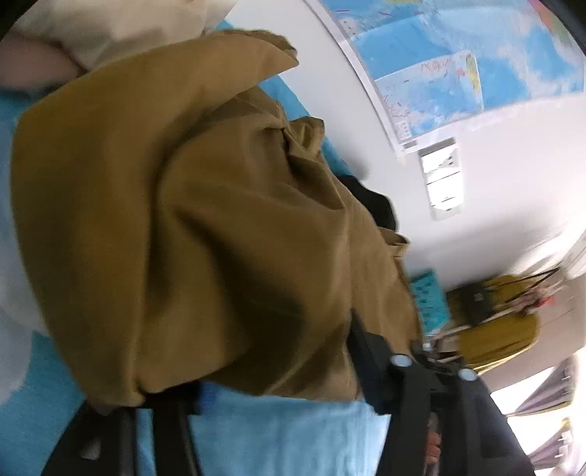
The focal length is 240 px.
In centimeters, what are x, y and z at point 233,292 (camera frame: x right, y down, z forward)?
(-2.2, 2.0, 8.5)

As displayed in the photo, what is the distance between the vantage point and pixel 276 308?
0.085m

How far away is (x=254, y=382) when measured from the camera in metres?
0.083

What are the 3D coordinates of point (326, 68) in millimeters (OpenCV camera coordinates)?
(50, -250, 287)

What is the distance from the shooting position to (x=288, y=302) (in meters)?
0.084

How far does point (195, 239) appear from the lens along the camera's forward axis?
7.7cm

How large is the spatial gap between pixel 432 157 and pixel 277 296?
1.571 ft

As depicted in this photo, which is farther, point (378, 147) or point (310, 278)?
point (378, 147)

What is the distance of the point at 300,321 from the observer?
0.084 m

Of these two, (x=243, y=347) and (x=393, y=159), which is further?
(x=393, y=159)

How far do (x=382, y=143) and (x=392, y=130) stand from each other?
1.36 inches

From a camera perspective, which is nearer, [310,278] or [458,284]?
[310,278]

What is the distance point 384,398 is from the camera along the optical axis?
0.064 m

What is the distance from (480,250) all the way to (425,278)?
268mm

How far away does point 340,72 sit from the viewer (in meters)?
0.291

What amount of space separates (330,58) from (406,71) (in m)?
0.120

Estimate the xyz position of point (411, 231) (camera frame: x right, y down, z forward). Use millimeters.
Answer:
(341, -24, 633)

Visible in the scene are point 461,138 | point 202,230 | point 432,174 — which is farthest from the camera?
point 432,174

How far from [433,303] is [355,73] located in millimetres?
809

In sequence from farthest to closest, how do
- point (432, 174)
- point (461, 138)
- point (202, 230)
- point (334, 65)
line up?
point (432, 174) > point (461, 138) > point (334, 65) > point (202, 230)

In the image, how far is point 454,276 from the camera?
92.6 centimetres

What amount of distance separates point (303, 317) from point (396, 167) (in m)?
0.455

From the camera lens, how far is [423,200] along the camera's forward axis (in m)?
0.527
